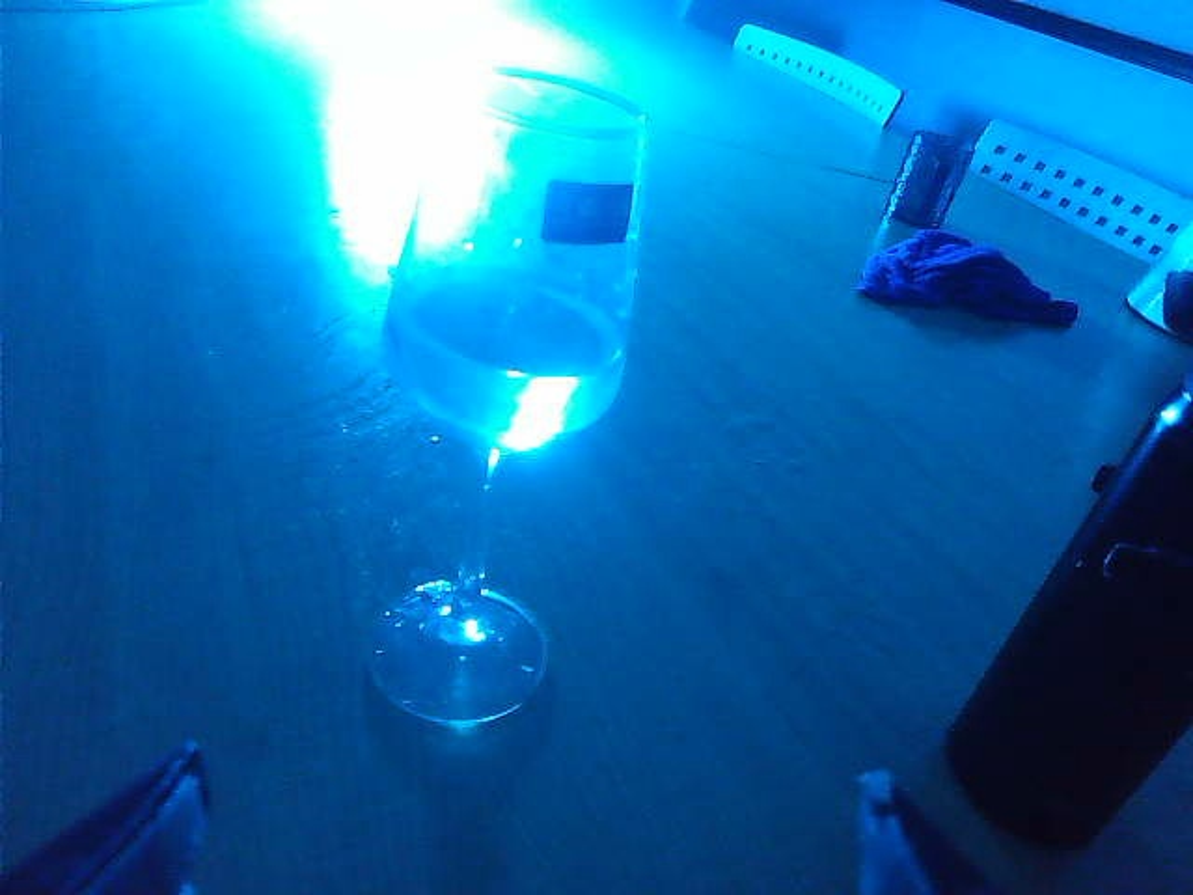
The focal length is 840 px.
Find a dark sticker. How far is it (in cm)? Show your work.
Position in the image: (586, 213)
Opposite edges: (586, 242), (589, 183)
Size in the image = √((589 - 586)² + (242 - 183)²) = 59 px
Actual size ≈ 1.5 cm
Depth = focal length · actual size / size in the image = 840 · 1.5 / 59 = 21.4 cm
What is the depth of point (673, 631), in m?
0.39
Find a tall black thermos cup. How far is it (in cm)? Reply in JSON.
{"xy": [1083, 700], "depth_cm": 29.6}
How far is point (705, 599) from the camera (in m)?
0.41
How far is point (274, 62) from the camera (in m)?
1.02
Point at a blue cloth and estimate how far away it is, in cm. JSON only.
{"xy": [934, 269], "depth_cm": 79.1}
